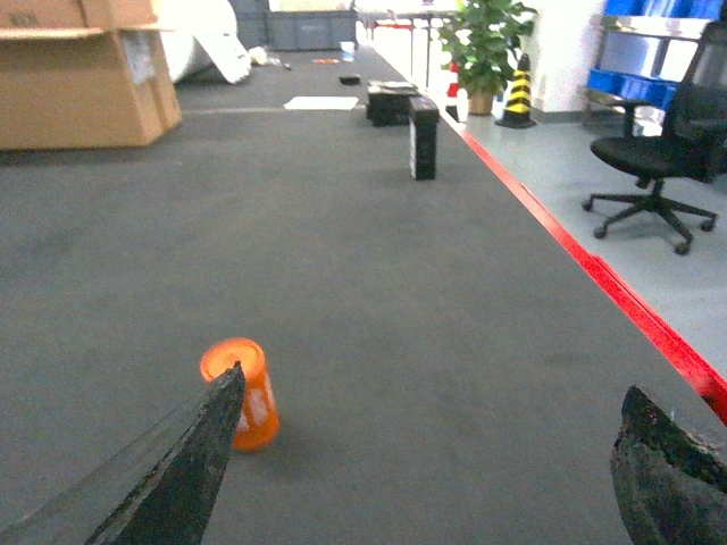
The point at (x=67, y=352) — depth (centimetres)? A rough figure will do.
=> It's 47 centimetres away.
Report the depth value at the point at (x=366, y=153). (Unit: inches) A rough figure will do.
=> I'd estimate 40 inches.
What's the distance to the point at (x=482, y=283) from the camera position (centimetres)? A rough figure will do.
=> About 57 centimetres.
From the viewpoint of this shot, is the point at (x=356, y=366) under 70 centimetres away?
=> Yes
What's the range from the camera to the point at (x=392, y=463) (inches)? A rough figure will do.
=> It's about 14 inches away.
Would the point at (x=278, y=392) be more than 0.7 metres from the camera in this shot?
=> No
